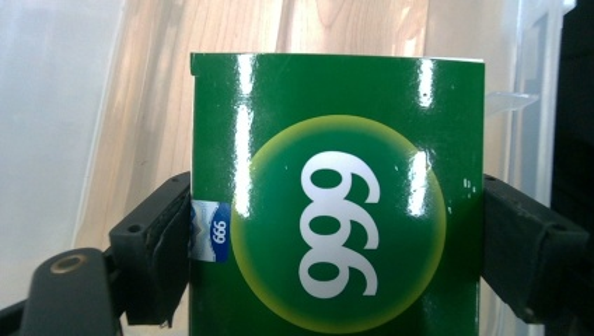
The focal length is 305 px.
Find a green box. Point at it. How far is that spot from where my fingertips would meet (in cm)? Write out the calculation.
Where the fingertips would meet: pixel (323, 188), depth ≈ 11.4 cm
Green box: pixel (337, 203), depth ≈ 7.5 cm
Forward = object depth − fingertip depth = 7.5 − 11.4 = -3.9 cm
Right of the fingertips ≈ 0.0 cm
Down from the fingertips ≈ 0.1 cm
Straight-line distance = √(forward² + right² + down²) = √((-3.9)² + 0.0² + 0.1²) = 3.9 cm
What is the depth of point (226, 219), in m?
0.076
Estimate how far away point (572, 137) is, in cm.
20.6
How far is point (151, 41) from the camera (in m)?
0.214
